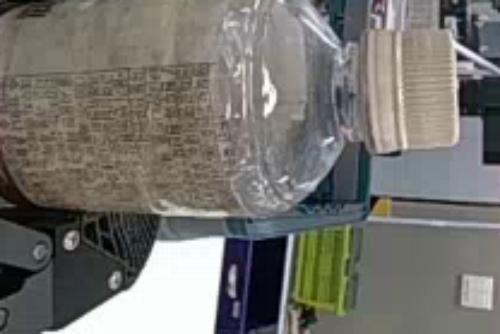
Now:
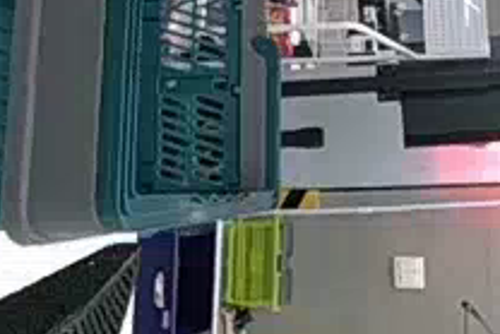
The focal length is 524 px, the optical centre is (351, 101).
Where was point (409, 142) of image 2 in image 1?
[488, 160]
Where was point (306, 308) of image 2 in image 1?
[370, 316]
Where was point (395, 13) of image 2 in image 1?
[476, 24]
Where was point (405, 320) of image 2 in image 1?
out of view
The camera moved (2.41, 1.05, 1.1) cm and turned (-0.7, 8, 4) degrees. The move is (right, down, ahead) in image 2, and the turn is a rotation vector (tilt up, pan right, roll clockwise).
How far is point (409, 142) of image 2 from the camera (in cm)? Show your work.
Same point in image 1: (488, 160)
Lens distortion: small
With the camera's turn undone = (488, 160) rotated by (0.7, -8, -4) degrees = (415, 145)
Parallax in x = 415 - 409 = 6 px, too small to triangulate
Estimated depth ≈ 165.8 cm
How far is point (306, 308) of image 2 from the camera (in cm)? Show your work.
Same point in image 1: (370, 316)
Lens distortion: small
With the camera's turn undone = (370, 316) rotated by (0.7, -8, -4) degrees = (312, 310)
Parallax in x = 312 - 306 = 6 px, too small to triangulate
Estimated depth ≈ 218.2 cm
